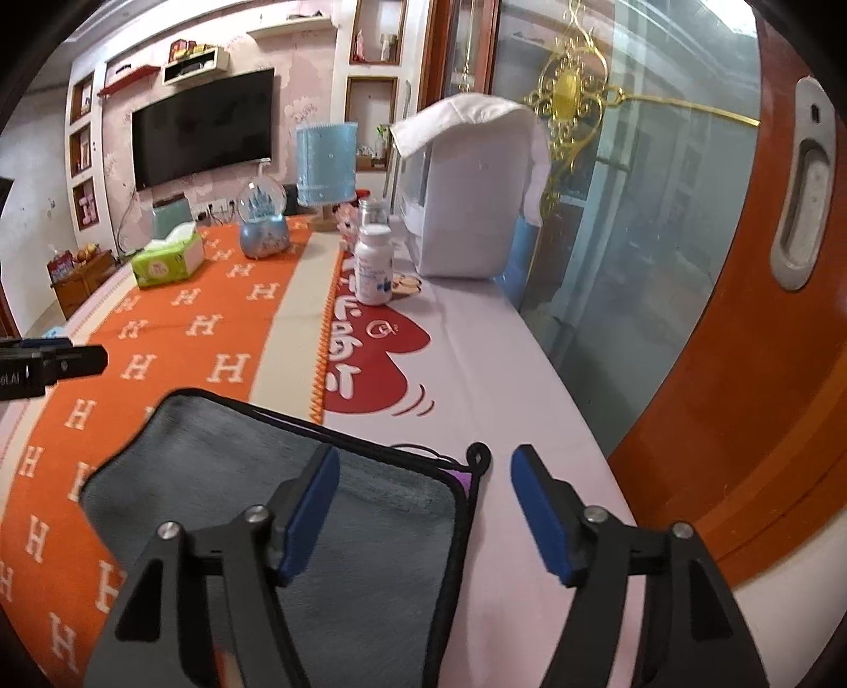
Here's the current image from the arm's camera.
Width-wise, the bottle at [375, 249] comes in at 5 centimetres.
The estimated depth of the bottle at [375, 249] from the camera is 38 centimetres.
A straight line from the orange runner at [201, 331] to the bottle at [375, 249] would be 26 centimetres long.
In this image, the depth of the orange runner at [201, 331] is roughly 36 centimetres.
